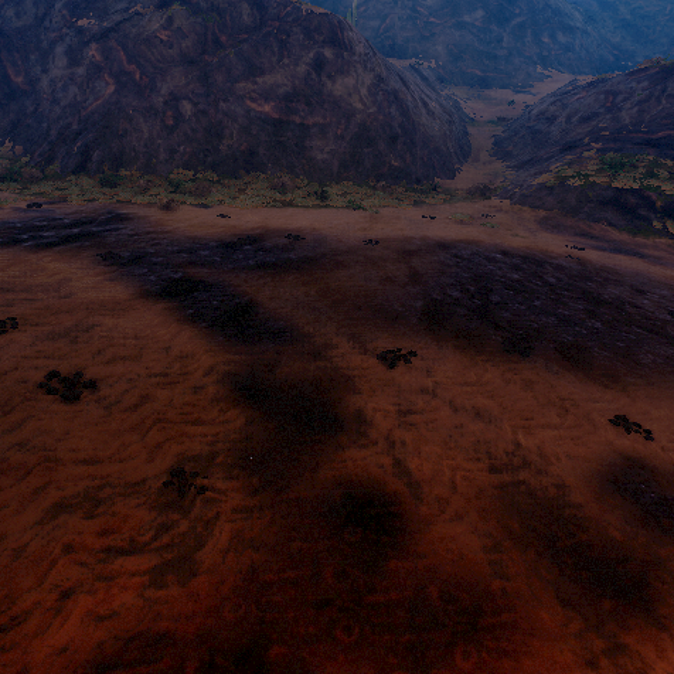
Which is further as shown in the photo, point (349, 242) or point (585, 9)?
point (585, 9)

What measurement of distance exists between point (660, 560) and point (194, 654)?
4579 millimetres

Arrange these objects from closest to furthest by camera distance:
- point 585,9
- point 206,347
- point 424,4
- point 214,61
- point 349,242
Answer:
point 206,347, point 349,242, point 214,61, point 424,4, point 585,9

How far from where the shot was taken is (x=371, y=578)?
4.62 m

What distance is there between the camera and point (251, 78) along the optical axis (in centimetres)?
2403

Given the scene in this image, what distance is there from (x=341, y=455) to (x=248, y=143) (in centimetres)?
2179

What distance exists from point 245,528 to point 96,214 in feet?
47.1

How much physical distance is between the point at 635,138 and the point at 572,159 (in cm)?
303

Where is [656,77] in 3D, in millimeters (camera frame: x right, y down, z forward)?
(18269, -15076, 26611)

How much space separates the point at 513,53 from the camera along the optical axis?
165 feet

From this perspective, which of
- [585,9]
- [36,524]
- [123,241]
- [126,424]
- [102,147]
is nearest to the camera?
[36,524]

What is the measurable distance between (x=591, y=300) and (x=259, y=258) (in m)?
8.81

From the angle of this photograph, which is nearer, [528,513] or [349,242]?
[528,513]

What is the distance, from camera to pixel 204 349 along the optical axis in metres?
7.97

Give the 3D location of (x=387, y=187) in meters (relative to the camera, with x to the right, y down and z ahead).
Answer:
(2.62, -8.12, 24.13)

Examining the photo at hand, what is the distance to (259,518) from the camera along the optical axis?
501 centimetres

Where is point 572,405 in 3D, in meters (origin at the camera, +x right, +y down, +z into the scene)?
(3.67, 1.04, 7.63)

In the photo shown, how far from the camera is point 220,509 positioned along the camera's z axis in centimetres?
506

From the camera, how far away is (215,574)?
440 cm

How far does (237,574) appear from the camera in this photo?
4444mm

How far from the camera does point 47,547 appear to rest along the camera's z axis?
14.4ft

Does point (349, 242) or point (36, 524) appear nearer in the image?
point (36, 524)

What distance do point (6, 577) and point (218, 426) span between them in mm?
2717
